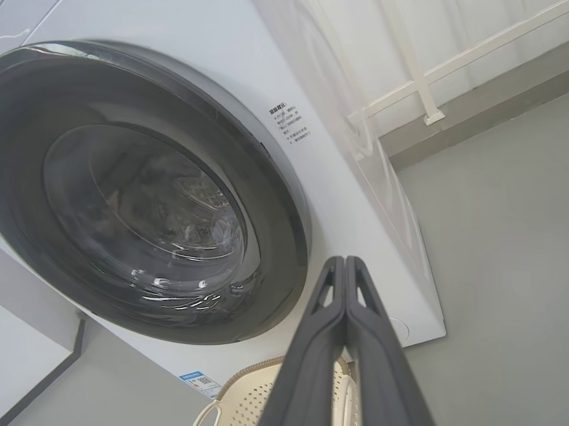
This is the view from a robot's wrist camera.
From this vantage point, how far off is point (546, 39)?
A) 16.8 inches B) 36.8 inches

B) 36.8 inches

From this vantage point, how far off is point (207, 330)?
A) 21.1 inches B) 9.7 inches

A) 21.1 inches

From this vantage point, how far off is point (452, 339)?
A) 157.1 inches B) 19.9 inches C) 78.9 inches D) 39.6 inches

B) 19.9 inches

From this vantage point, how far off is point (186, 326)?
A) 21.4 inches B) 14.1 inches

A) 21.4 inches

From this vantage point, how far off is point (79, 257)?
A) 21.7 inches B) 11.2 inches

A) 21.7 inches

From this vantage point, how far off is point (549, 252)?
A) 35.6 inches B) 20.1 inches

B) 20.1 inches

